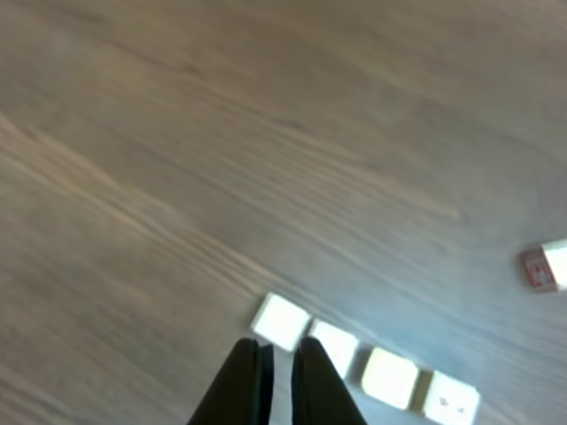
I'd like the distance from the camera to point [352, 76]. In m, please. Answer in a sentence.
From the lens, point [352, 76] is about 0.410m away.

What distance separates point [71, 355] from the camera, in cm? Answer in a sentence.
From the lens, point [71, 355] is about 33.8cm away.

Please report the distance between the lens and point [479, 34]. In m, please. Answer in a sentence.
Along the camera's viewing axis, point [479, 34] is 0.428m out.

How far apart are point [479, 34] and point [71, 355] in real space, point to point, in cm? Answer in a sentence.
The actual distance between point [479, 34] and point [71, 355] is close to 44.7cm.

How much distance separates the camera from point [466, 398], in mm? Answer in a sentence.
Point [466, 398] is at a depth of 314mm.

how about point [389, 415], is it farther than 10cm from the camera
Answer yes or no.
Yes.

